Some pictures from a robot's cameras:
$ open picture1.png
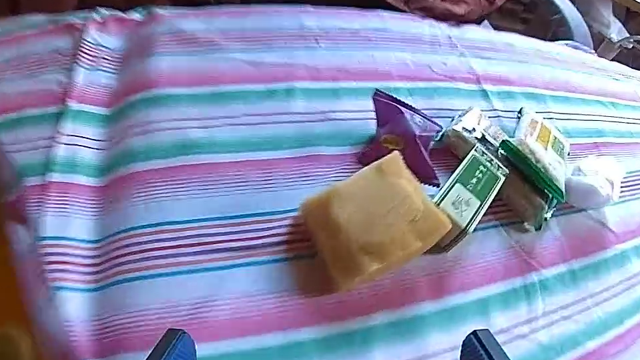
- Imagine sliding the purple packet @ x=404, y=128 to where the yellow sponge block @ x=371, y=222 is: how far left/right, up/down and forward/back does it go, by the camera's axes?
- Left: 2.6 cm / down: 6.0 cm / back: 3.8 cm.
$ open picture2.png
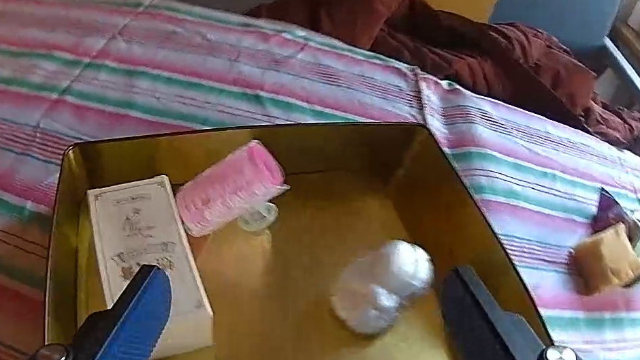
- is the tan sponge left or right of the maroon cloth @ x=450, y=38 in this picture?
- Right.
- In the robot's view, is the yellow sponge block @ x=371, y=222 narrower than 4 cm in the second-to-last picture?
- No.
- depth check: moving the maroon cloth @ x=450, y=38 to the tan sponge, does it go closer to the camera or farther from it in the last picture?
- Closer.
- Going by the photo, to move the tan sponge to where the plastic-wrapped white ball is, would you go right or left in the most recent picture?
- Left.
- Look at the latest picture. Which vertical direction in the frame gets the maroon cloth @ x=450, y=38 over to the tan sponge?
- Down.
